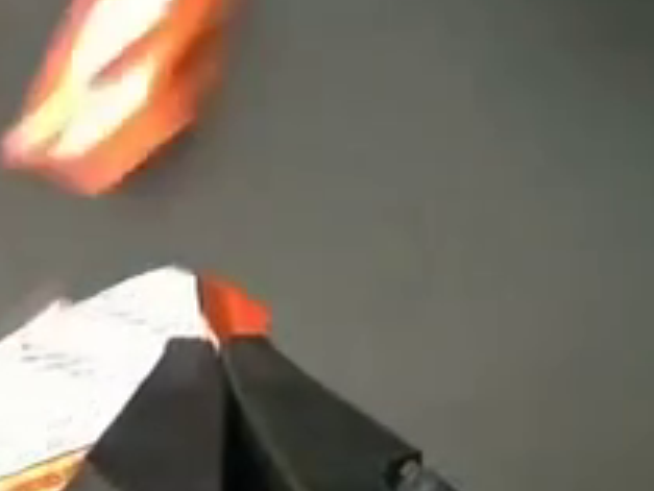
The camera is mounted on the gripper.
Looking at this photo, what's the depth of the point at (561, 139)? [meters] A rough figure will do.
Roughly 0.27 m.
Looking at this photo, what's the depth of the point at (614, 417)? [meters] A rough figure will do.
Roughly 0.25 m.
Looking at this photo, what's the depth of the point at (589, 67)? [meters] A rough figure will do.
Roughly 0.27 m.
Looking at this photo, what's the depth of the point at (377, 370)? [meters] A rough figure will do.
Roughly 0.27 m.
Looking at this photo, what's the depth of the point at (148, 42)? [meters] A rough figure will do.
Roughly 0.30 m.
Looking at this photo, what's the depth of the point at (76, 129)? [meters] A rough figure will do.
Roughly 0.31 m.
